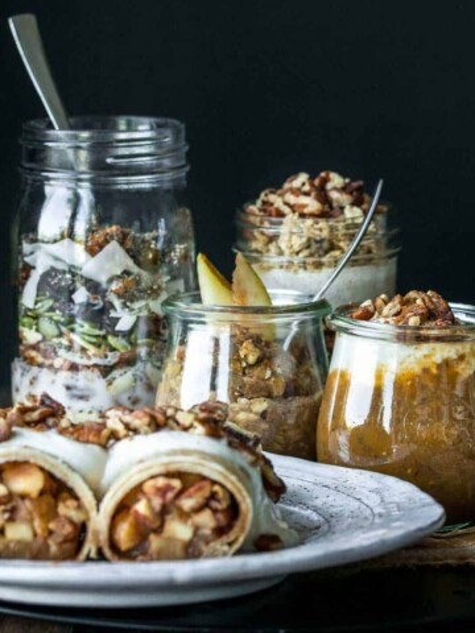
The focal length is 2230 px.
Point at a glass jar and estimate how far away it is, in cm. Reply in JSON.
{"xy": [99, 259], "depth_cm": 111.6}
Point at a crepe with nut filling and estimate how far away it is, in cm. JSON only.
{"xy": [189, 491], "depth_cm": 86.9}
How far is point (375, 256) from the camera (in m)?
1.14
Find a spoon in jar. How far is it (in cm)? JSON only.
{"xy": [53, 111], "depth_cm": 116.5}
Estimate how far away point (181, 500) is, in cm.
86.7
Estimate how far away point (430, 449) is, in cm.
96.4
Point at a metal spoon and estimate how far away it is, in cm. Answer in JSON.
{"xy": [343, 259], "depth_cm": 108.0}
